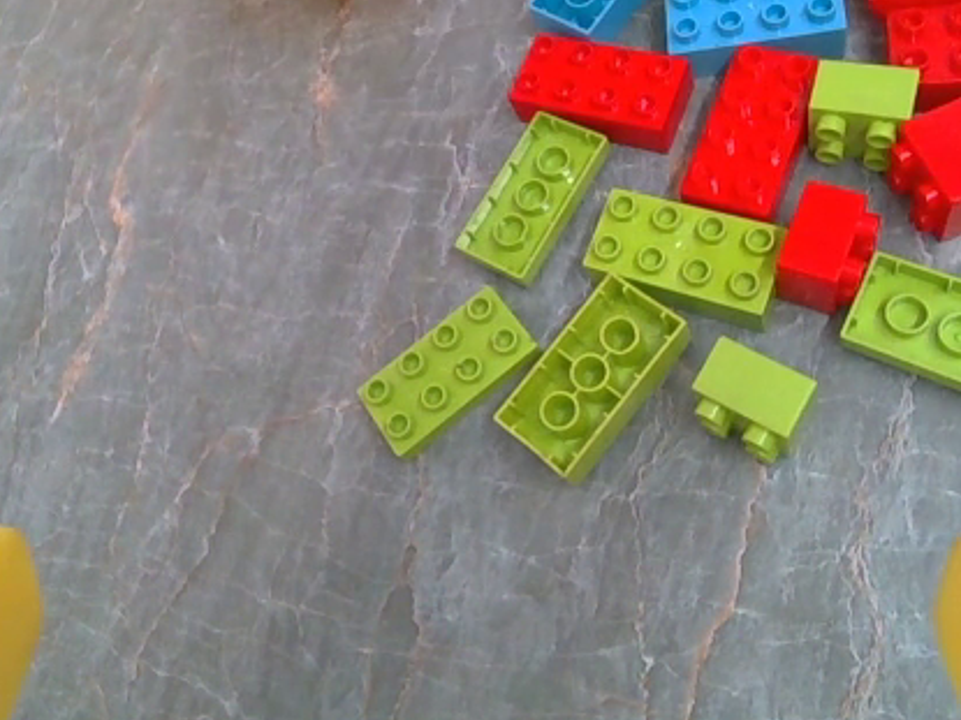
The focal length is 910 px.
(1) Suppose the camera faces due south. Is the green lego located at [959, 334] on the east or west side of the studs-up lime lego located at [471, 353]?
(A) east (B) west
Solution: B
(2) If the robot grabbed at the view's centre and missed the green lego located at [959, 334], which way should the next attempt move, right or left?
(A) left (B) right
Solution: B
